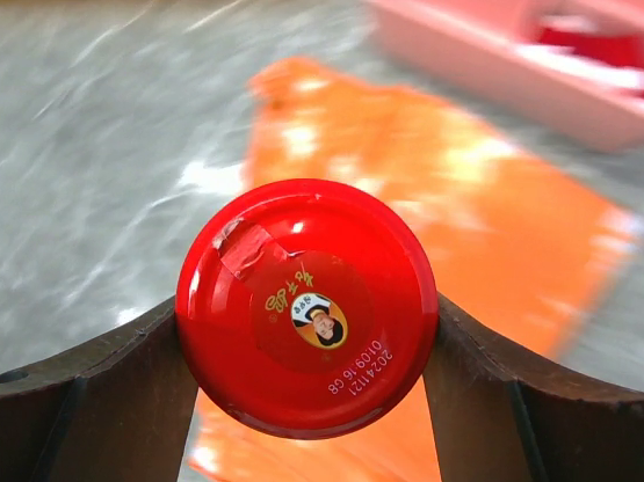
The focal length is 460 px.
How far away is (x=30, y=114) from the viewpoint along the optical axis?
0.386m

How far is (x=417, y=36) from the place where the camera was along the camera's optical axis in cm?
30.0

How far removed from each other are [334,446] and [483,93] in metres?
0.269

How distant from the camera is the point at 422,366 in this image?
0.370 feet

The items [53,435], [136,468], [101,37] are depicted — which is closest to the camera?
[53,435]

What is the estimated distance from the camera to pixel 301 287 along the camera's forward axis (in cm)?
11.2

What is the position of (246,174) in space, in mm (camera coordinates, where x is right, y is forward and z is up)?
(-59, 357, 52)

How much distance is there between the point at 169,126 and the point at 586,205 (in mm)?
310

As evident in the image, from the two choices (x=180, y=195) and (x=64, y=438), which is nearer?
(x=64, y=438)

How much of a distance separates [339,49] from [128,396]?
13.26 inches

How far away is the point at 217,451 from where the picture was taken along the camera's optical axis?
30.2cm

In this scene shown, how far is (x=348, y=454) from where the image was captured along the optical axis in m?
0.296

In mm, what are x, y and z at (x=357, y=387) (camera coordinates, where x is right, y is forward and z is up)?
(9, 109, -35)

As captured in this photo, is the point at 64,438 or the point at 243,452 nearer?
the point at 64,438

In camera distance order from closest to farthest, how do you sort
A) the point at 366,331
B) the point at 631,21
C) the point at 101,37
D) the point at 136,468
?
the point at 136,468 < the point at 366,331 < the point at 631,21 < the point at 101,37

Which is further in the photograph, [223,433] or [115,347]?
[223,433]

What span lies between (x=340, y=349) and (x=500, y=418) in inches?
1.88

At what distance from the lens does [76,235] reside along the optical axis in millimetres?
368

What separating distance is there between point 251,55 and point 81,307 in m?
0.243

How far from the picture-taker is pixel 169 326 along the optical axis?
0.357 ft

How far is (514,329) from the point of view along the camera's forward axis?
0.930 feet

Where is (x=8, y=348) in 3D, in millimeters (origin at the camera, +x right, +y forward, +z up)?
(-249, 363, -85)
